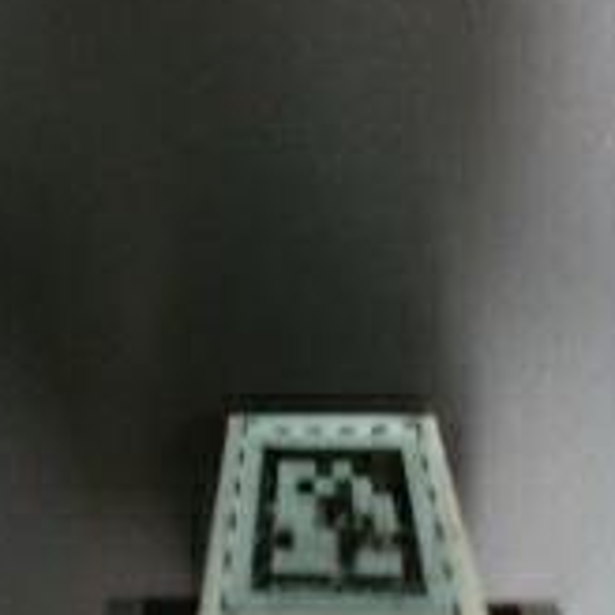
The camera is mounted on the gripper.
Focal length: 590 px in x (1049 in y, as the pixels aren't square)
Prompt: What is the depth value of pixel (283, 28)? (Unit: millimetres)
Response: 81 millimetres

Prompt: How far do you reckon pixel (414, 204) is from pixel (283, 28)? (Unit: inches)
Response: 1 inch

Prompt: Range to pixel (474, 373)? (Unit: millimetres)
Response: 91 millimetres

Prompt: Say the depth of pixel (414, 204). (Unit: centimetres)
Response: 9 centimetres

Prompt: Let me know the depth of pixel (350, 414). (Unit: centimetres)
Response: 9 centimetres

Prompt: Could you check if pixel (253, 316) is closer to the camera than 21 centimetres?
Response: Yes

